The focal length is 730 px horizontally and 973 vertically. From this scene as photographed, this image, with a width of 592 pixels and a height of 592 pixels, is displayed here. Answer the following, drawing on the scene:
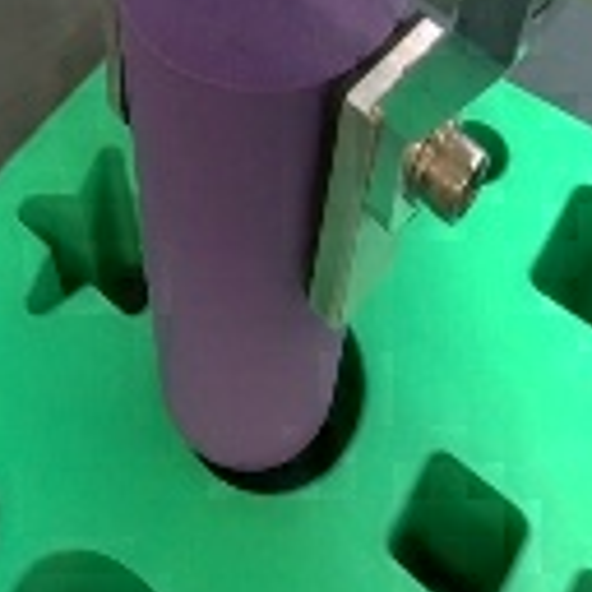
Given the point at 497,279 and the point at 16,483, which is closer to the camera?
the point at 16,483

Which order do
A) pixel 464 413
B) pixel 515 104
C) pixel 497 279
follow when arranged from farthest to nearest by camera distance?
1. pixel 515 104
2. pixel 497 279
3. pixel 464 413

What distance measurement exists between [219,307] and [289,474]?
0.10 meters

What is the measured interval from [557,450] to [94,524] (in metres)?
0.12

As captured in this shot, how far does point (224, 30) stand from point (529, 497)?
4.79 inches

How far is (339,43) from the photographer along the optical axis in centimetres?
11.1

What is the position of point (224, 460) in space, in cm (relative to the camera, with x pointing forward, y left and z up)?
(17.8, 1.8, -3.0)

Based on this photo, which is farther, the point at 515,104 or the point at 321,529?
the point at 515,104

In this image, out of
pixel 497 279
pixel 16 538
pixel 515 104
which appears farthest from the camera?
pixel 515 104

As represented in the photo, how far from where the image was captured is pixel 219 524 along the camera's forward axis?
0.18m

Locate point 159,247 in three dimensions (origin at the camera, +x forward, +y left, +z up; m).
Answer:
(0.137, 0.026, 0.007)

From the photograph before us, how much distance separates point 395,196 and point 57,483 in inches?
4.59

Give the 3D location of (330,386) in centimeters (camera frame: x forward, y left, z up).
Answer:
(17.7, -0.8, -1.6)

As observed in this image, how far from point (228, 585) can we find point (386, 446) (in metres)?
0.05

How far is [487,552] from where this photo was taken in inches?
7.77

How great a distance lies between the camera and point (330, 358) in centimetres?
16.4

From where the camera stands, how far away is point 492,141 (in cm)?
24.7

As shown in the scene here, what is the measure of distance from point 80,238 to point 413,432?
4.76 inches

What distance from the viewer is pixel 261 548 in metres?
0.18

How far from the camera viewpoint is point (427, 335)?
0.21 meters

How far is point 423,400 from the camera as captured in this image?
19.8cm

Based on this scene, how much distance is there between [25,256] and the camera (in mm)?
218

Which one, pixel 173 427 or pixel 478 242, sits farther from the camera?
pixel 478 242
